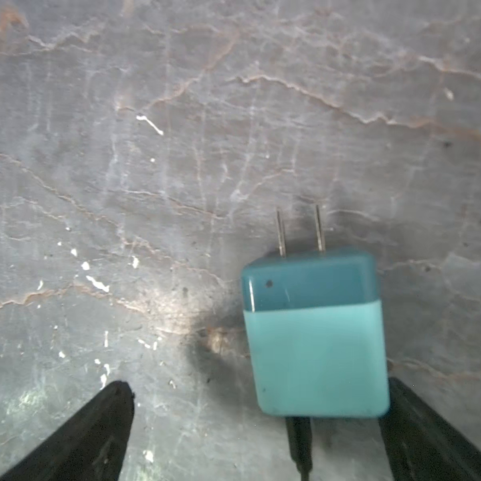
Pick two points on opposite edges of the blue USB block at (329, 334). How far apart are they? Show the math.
True span ≈ 3.9 cm
Edge pixels: (249, 342), (382, 330)
Span in the image = √((382 - 249)² + (342 - 330)²) = 134 px
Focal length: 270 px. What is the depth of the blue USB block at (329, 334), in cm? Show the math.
Distance from the camera = focal length × true span / span in the image = 270 × 3.9 / 134 = 7.9 cm
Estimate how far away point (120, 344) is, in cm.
12.6
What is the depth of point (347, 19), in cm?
9.8
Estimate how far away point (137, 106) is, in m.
0.120
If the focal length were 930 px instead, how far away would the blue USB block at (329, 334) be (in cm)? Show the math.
Distance from the camera = focal length × true span / span in the image = 930 × 3.9 / 134 = 27.1 cm
